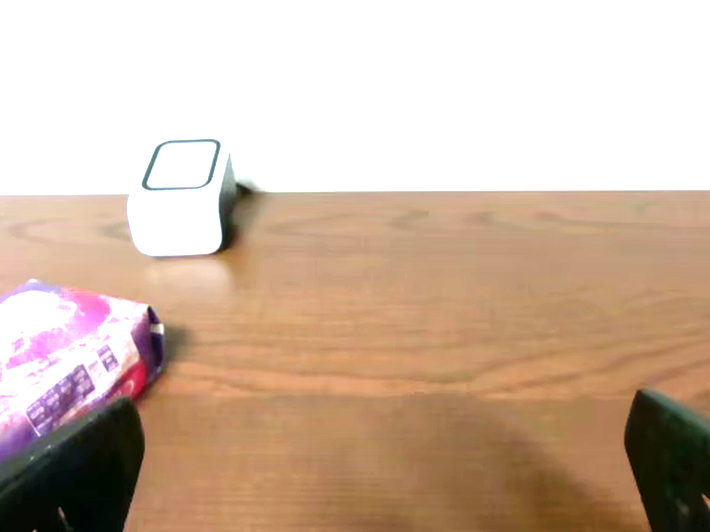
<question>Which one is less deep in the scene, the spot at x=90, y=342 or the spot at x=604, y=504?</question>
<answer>spot at x=604, y=504</answer>
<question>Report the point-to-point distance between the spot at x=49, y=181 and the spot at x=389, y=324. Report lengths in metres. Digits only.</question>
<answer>0.521</answer>
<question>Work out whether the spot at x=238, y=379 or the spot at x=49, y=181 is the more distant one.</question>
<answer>spot at x=49, y=181</answer>
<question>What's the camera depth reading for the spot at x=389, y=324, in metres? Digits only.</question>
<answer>0.383</answer>
